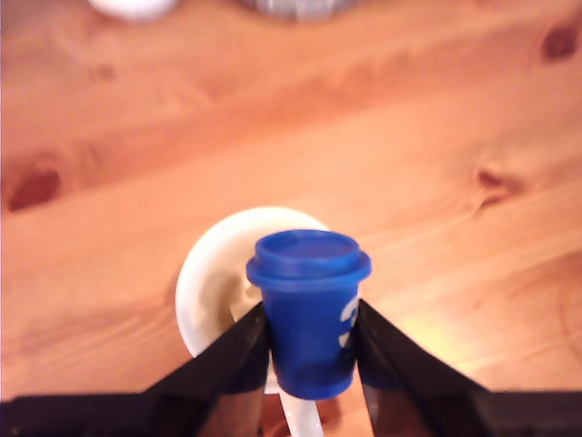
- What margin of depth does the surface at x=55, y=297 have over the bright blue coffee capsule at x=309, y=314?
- 0.161 m.
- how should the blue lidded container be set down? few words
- Upright, lid up, released gently
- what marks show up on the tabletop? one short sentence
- The tabletop has wood grain with dark knots.
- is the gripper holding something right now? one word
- Yes
